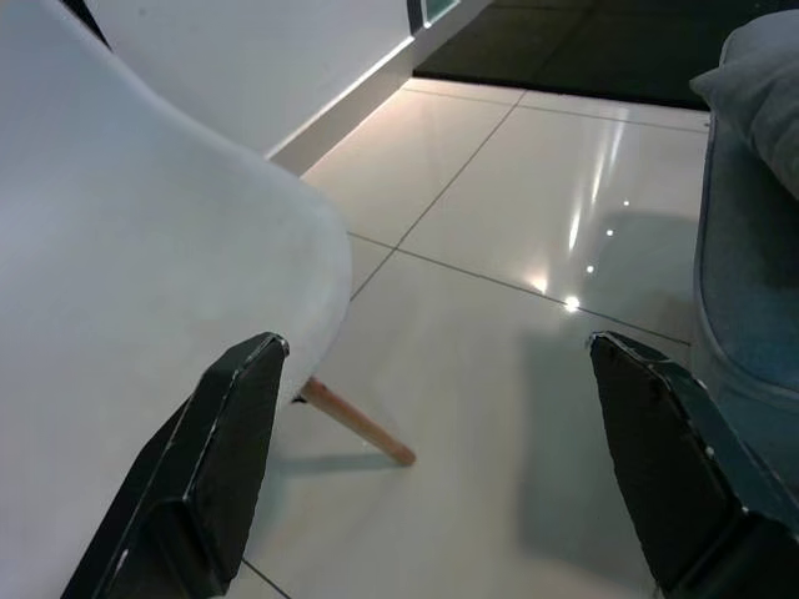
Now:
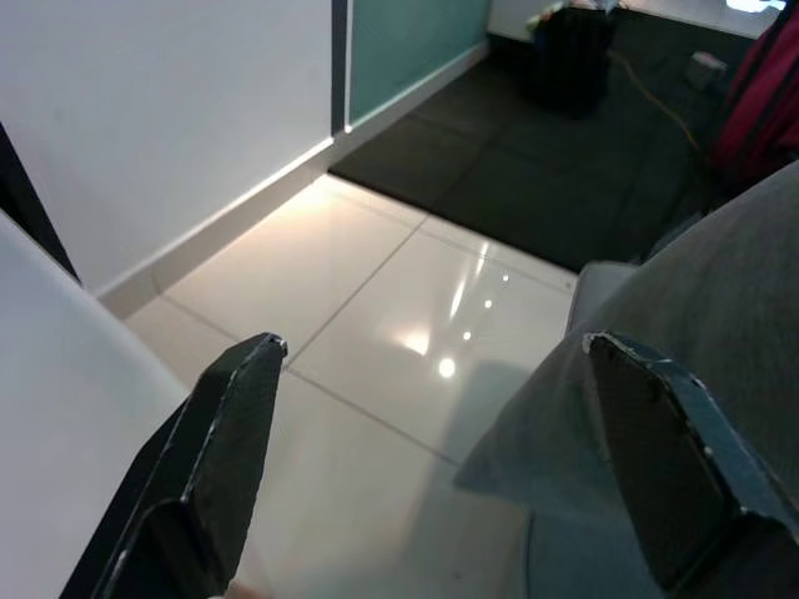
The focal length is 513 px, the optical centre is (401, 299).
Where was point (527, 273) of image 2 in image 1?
[650, 123]
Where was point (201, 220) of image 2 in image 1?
[296, 130]
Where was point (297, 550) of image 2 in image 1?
[434, 413]
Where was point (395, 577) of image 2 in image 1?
[542, 432]
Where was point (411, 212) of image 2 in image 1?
[506, 92]
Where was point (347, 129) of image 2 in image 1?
[426, 24]
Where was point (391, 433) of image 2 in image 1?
[517, 295]
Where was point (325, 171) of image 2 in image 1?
[410, 75]
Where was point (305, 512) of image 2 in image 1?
[437, 377]
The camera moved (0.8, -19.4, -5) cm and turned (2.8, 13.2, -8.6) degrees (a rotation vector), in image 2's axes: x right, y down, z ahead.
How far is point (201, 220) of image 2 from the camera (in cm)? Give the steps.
In image 1: (296, 130)
Lens distortion: small
Corrected for the turn = (296, 130) rotated by (-2.8, -13.2, 8.6) degrees = (195, 123)
Parallax in y = 123 - 220 = -97 px
Pixels from centre = 123 - 299 = -176 px
Depth = (focal length * move down - pixels from centre * move ahead) / parallax = (513 * (-19.4) - (-176) * (-5)) / (-97) = (-9952.2 - 880) / (-97) = -10832.2 / (-97) = 111.7 cm
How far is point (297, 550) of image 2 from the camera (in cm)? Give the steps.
In image 1: (434, 413)
Lens distortion: small
Corrected for the turn = (434, 413) rotated by (-2.8, -13.2, 8.6) degrees = (295, 436)
Parallax in y = 436 - 550 = -114 px
Pixels from centre = 436 - 299 = 137 px
Depth = (focal length * move down - pixels from centre * move ahead) / parallax = (513 * (-19.4) - 137 * (-5)) / (-114) = (-9952.2 - (-685)) / (-114) = -9267.2 / (-114) = 81.3 cm
